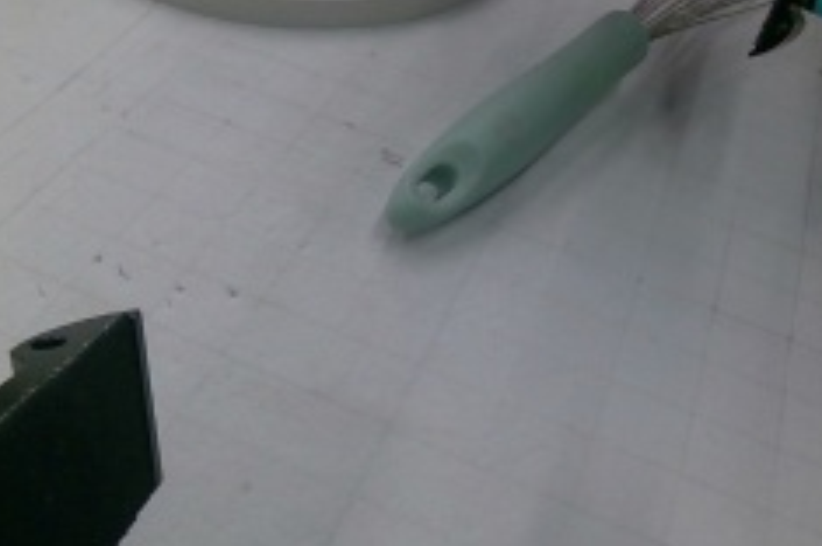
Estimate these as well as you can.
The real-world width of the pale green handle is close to 2.5 cm.
